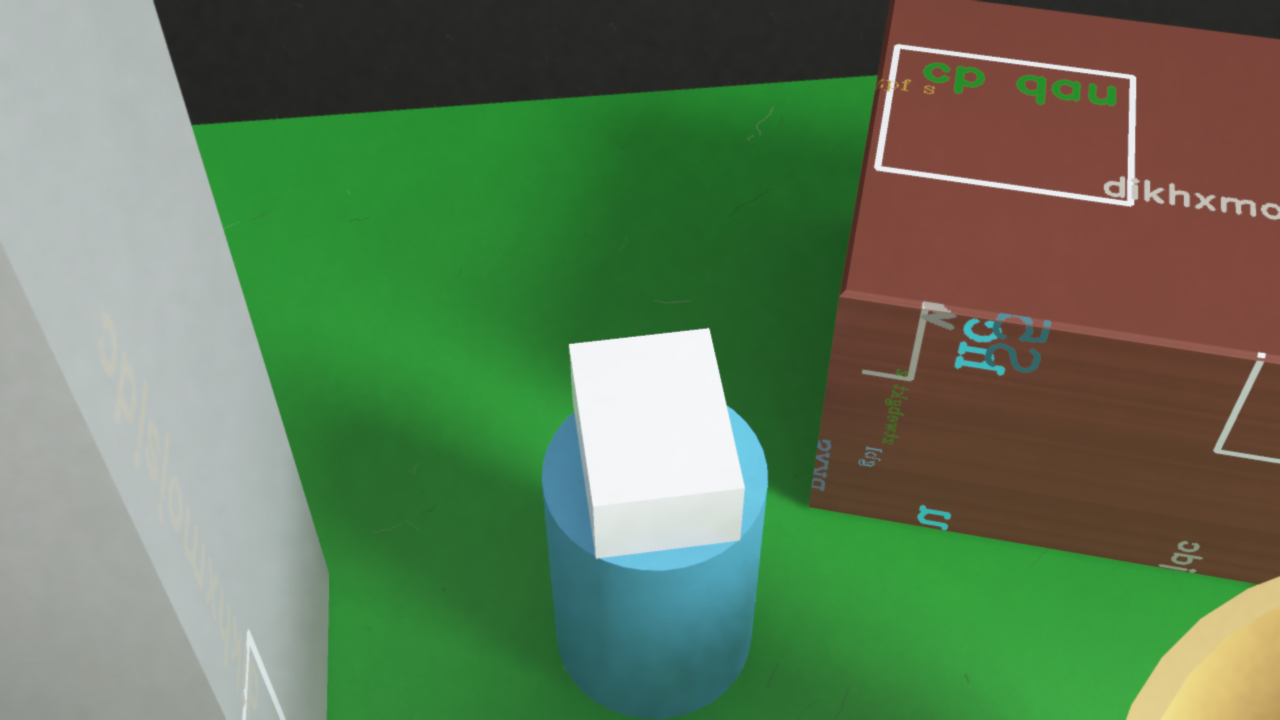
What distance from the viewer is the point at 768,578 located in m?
0.255

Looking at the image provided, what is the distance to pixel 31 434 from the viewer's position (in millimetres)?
128

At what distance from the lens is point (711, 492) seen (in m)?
0.199

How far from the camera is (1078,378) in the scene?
224 mm

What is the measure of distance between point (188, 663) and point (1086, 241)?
138 millimetres

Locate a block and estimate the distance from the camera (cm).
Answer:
(655, 443), 20.3 cm

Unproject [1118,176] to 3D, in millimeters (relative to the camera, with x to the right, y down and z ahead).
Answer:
(72, -27, 235)

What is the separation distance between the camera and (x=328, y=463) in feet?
0.886

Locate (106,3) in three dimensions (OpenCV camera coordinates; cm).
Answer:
(-5.0, -3.3, 14.5)

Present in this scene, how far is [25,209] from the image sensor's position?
0.383ft

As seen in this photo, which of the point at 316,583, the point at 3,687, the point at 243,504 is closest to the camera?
the point at 3,687

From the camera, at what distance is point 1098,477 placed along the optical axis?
0.240 metres

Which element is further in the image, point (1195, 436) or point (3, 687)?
point (1195, 436)

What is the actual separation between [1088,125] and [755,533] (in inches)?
3.34

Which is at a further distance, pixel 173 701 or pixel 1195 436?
pixel 1195 436

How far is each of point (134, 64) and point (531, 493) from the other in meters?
0.127

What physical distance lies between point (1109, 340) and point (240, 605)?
0.121 metres

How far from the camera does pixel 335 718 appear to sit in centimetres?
24.0
